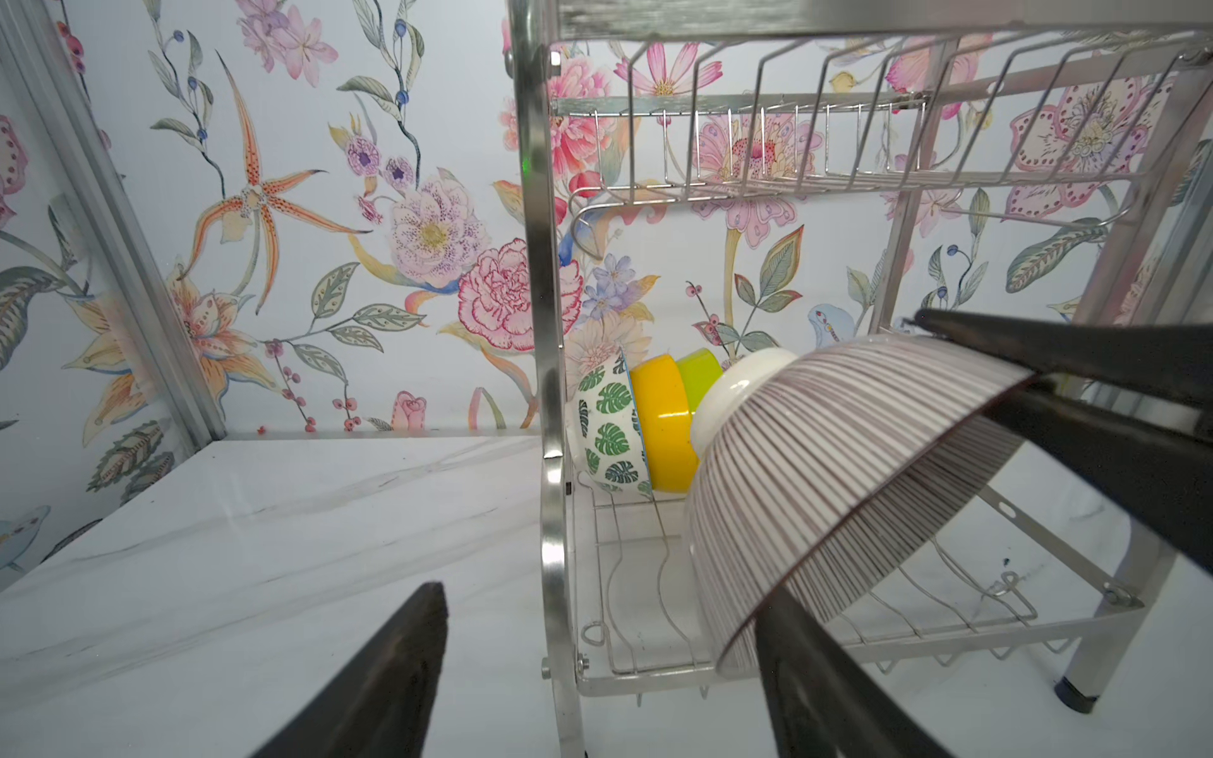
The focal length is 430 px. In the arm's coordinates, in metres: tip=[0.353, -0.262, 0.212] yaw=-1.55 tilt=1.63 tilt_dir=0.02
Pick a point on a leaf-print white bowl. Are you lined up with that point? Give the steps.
Leaf-print white bowl: at (604, 419)
Where the gripper would land, going straight down: below the image
Gap right in the image: about 0.005 m
Gap up in the image: about 0.206 m
Image right, in the arm's axes = (cos(yaw), sin(yaw)) = (cos(-1.55), sin(-1.55)) = (0.021, -1.000)
Image up, in the arm's axes = (-sin(yaw), cos(yaw)) = (1.000, 0.021)
Move = gap right * image right + gap up * image up = 0.005 * (0.021, -1.000) + 0.206 * (1.000, 0.021) = (0.206, -0.001) m
Target = tip + move = (0.353, -0.262) + (0.206, -0.001) = (0.559, -0.263) m
Distance to move = sqrt(0.206^2 + (-0.001)^2) = 0.206 m
Lined up (within 0.02 m)? 0.206 >= 0.02, so no
